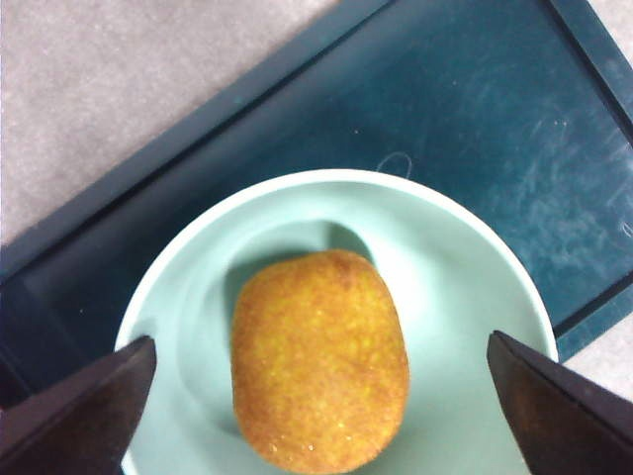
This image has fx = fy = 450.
the teal bowl at (455,268) distance to camera:
15.9 cm.
the fruit at (318,339) distance from viewpoint:
13.1 cm.
the golden oval fruit at (318,361) camera range:
13.0 cm.
camera depth of point (466,171):
17.7 cm.
point (279,419) observed depth:
13.1 cm.
depth to point (101,16):
17.6 cm.
depth to point (231,352):
14.3 cm.
